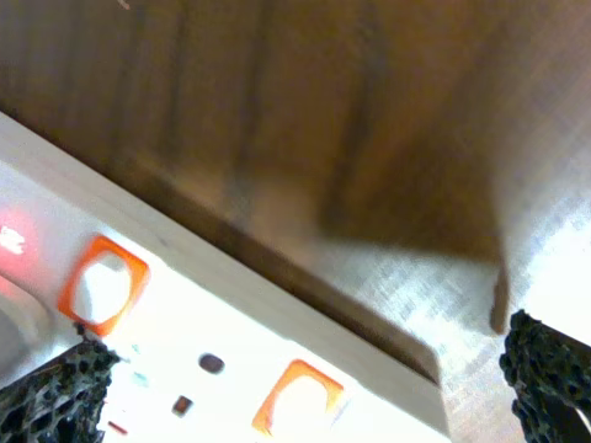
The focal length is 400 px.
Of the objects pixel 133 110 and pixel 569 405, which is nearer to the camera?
pixel 569 405

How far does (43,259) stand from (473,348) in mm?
111

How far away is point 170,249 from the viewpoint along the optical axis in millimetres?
97

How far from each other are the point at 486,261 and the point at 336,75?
0.057 metres

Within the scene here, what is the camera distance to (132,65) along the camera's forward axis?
96 millimetres

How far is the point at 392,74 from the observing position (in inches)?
3.37

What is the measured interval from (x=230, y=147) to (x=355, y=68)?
3.5 centimetres

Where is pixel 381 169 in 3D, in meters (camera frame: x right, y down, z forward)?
(0.020, -0.012, 0.094)

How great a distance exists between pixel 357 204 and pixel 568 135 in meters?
0.047

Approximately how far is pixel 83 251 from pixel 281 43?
6.7 centimetres

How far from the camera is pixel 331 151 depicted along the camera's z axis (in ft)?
0.309

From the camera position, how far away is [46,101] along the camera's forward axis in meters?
0.103

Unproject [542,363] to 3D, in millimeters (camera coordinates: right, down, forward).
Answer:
(49, 28, 80)

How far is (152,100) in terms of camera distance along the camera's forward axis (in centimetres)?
9.8

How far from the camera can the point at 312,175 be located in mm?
97

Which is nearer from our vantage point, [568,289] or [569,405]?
[569,405]

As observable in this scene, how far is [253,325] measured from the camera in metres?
0.094

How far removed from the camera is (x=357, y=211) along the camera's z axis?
9.9cm

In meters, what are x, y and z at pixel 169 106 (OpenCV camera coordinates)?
(-0.031, -0.028, 0.098)

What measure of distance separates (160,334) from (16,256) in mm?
39
